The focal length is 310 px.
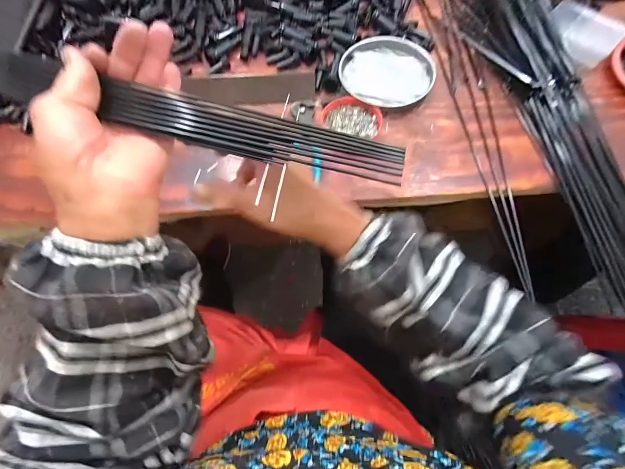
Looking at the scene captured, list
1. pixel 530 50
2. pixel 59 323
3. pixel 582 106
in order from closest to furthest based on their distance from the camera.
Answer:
pixel 59 323, pixel 582 106, pixel 530 50

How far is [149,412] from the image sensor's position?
0.227 metres

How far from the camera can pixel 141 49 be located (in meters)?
0.224

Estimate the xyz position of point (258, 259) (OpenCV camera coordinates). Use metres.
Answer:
(-0.224, 0.104, 1.281)

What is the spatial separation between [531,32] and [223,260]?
110.9cm

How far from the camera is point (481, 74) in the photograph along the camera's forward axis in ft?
1.494

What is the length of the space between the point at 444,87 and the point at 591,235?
269 mm

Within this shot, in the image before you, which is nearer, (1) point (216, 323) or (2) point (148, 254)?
(2) point (148, 254)

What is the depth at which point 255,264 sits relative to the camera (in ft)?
4.242

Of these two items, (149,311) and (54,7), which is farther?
(54,7)

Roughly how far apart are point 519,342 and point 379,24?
0.501 m

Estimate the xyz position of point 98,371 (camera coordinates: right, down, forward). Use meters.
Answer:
(-0.141, 0.090, 0.203)

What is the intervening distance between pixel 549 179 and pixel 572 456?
32.5cm

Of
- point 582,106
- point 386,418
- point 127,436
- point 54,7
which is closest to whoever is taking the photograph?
point 127,436

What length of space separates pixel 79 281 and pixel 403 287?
213 mm

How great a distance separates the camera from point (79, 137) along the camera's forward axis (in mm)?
185

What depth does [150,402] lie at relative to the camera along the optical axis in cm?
23.2

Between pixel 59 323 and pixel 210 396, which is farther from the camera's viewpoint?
pixel 210 396

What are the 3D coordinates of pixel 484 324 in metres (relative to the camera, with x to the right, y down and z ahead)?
(0.133, 0.069, 0.238)

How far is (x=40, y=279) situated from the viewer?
0.609 feet

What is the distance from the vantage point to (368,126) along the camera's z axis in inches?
16.60

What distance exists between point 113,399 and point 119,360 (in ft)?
0.079

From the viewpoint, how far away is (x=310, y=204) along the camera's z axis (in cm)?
26.4
